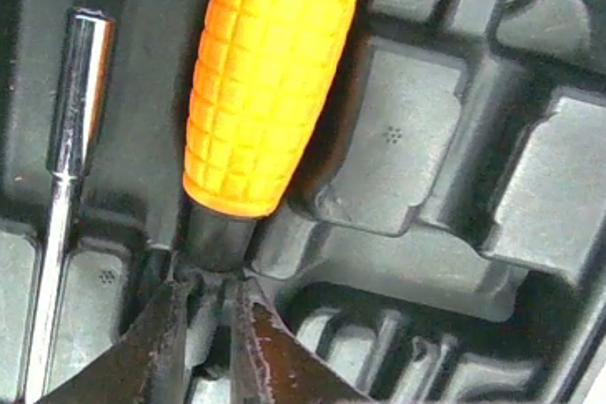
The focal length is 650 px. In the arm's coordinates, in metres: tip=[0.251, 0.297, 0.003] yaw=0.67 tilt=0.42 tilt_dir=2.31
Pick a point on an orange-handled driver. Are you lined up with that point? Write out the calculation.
Orange-handled driver: at (273, 37)
Where the gripper would land: (206, 293)
Error right in the picture ≈ 0.012 m
Error up in the picture ≈ 0.062 m
Picture right, in the arm's axes = (cos(yaw), sin(yaw)) = (cos(0.67), sin(0.67)) = (0.784, 0.621)
Picture up, in the arm's axes = (-sin(yaw), cos(yaw)) = (-0.621, 0.784)
Move = error right * picture right + error up * picture up = 0.012 * (0.784, 0.621) + 0.062 * (-0.621, 0.784) = (-0.029, 0.056) m
New position = tip + move = (0.251, 0.297) + (-0.029, 0.056) = (0.222, 0.353) m
Distance to move = sqrt((-0.029)^2 + 0.056^2) = 0.063 m
Lined up (within 0.02 m)? 0.063 >= 0.02, so no
